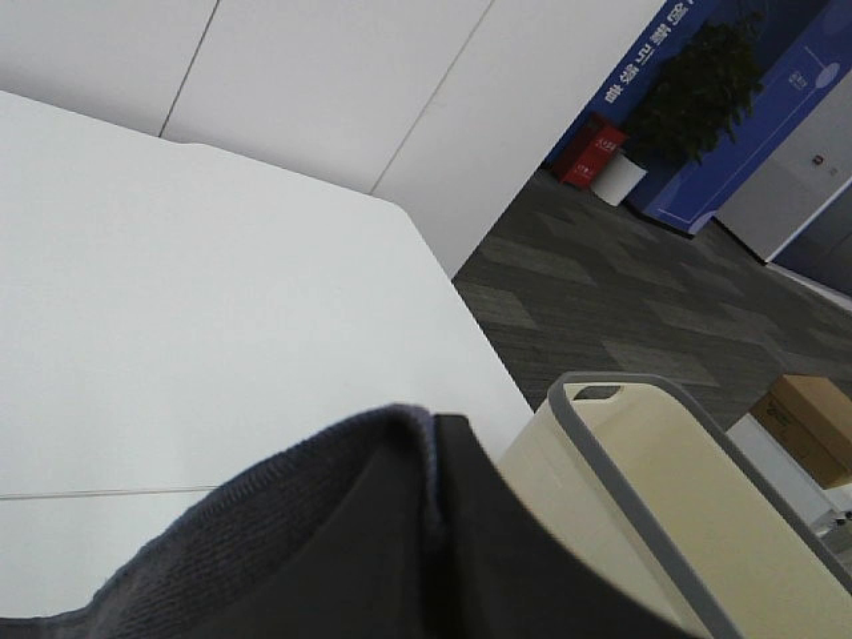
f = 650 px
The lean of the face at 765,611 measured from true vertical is 9°.
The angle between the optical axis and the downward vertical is 61°.
